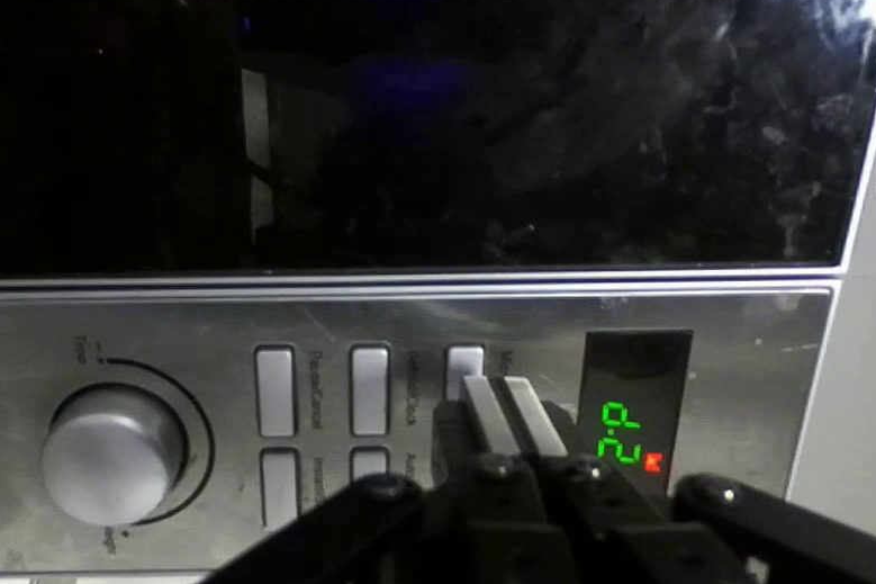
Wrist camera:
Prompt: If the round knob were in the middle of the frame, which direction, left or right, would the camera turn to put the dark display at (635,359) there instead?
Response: Right.

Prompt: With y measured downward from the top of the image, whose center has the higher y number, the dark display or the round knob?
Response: The round knob.

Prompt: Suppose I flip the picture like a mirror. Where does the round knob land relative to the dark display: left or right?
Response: Right.

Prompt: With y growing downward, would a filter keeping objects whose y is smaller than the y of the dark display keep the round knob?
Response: No.

